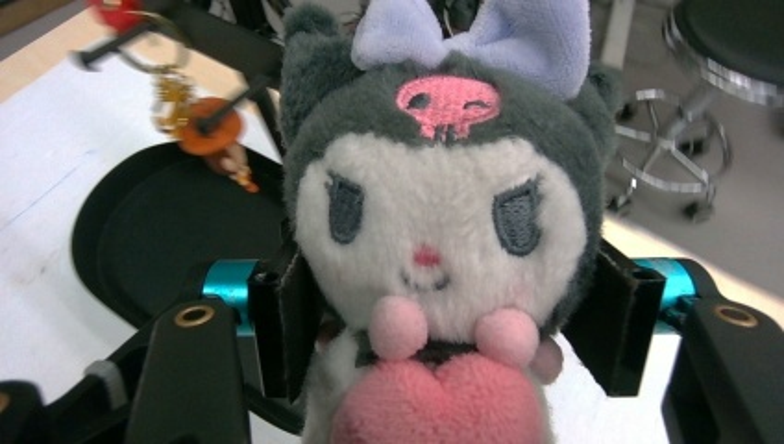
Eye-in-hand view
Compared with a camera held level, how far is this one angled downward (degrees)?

62

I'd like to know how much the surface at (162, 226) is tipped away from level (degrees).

1

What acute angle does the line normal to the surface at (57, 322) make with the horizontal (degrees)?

90

